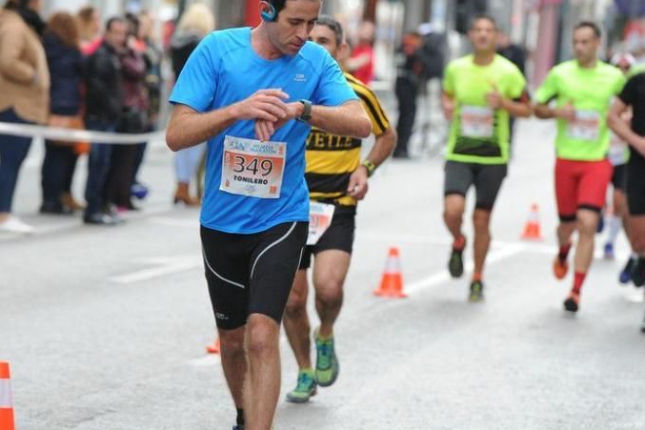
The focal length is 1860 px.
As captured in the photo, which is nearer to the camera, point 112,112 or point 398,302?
point 398,302

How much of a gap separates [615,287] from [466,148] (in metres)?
2.18

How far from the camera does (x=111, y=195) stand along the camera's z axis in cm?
1681

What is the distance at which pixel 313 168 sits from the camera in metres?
9.00

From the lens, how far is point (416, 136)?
3300 centimetres

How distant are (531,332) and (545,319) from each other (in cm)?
64

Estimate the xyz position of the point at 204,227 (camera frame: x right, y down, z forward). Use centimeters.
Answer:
(-42, 4, 657)

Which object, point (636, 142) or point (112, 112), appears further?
point (112, 112)

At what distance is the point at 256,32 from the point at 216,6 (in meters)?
32.9

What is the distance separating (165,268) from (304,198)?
7.17 metres

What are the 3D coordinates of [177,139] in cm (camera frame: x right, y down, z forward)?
(-49, -26, 629)

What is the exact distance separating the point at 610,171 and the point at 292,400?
490 cm

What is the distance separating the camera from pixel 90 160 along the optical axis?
52.9 feet

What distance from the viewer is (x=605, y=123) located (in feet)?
42.4

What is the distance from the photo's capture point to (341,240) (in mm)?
8924

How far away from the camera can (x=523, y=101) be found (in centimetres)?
1292

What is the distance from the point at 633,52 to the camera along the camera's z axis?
21.4m

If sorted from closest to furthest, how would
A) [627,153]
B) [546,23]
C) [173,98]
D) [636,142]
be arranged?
[173,98], [636,142], [627,153], [546,23]

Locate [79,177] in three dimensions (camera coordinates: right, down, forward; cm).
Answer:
(-274, -42, 2089)

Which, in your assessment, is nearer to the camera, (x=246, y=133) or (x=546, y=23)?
(x=246, y=133)

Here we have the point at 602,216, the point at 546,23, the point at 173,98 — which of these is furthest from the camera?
the point at 546,23

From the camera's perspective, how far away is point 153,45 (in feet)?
59.3

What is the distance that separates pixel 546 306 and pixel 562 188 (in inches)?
34.2
